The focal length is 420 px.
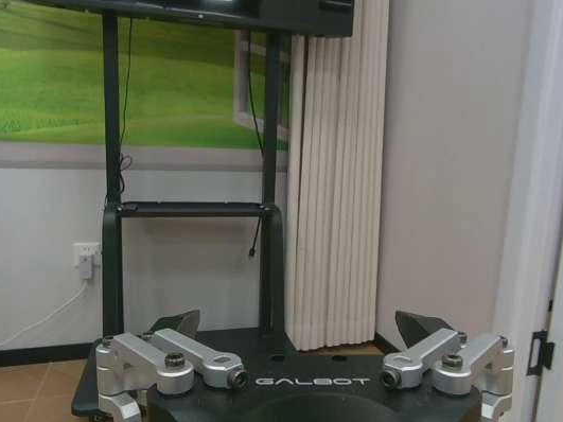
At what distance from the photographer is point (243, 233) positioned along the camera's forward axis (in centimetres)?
157.0

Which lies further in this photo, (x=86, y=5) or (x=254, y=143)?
(x=254, y=143)

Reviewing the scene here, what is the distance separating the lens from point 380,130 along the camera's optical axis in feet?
4.99

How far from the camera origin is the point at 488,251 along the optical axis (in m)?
1.11

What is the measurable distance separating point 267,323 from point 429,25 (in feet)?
3.75

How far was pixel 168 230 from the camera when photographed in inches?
58.42

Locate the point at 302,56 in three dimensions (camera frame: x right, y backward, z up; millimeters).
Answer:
(72, -1421, 526)

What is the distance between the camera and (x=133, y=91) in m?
1.38

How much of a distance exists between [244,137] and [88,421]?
102.7 cm

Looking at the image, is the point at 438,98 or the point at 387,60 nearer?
the point at 438,98

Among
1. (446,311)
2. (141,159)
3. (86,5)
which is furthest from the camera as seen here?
(141,159)

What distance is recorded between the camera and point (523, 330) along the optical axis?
41.03 inches

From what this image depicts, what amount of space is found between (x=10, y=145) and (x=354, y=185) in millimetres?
1151

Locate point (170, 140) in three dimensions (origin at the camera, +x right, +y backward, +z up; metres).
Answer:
(-0.386, -1.438, 0.245)

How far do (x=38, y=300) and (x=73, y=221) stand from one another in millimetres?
301

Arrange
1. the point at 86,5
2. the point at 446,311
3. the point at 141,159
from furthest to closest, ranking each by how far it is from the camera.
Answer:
the point at 141,159
the point at 446,311
the point at 86,5

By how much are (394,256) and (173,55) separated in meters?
1.05

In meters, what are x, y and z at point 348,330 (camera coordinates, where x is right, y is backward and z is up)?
(0.260, -1.594, -0.465)

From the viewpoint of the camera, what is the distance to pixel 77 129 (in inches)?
52.84

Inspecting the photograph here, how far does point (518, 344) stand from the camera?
3.320 feet

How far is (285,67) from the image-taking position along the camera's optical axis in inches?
59.37

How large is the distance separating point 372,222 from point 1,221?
4.175ft
